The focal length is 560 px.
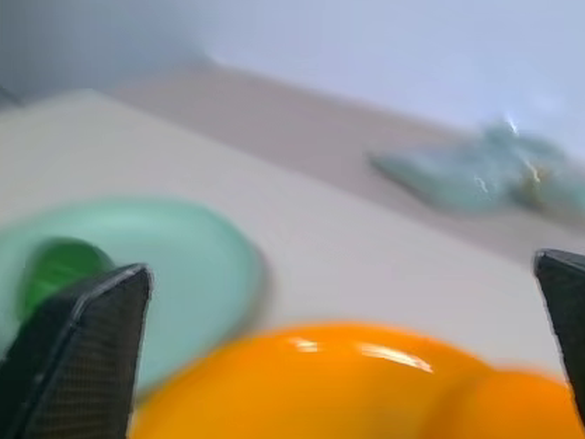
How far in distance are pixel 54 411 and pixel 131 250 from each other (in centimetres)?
32.9

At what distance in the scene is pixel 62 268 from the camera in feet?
0.981

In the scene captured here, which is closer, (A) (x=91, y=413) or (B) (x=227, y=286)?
(A) (x=91, y=413)

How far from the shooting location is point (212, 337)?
30.0 centimetres

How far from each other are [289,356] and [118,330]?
0.683 feet

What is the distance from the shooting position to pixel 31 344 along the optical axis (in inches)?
2.62

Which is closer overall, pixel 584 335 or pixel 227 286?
pixel 584 335

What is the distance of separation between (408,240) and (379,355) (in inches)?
5.32

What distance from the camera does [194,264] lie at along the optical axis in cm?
36.3

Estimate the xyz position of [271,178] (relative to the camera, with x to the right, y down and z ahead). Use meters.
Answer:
(-0.018, -0.035, 0.482)

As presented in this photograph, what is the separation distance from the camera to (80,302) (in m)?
0.074

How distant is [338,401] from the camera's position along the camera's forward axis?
264mm

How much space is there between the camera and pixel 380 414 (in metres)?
0.257

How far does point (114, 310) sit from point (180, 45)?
2.617 ft

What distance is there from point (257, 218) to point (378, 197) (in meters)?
0.102

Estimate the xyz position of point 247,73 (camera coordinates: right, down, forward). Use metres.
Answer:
(-0.062, -0.202, 0.778)

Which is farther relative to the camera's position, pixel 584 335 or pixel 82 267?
pixel 82 267

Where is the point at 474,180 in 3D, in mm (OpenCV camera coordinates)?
(147, -31, 450)

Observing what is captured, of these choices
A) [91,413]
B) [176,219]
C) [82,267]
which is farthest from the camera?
[176,219]

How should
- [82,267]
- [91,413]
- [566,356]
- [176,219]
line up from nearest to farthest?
[91,413] < [566,356] < [82,267] < [176,219]

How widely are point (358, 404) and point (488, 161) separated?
0.946ft

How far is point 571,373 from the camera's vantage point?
89 millimetres

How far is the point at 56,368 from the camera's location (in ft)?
0.207
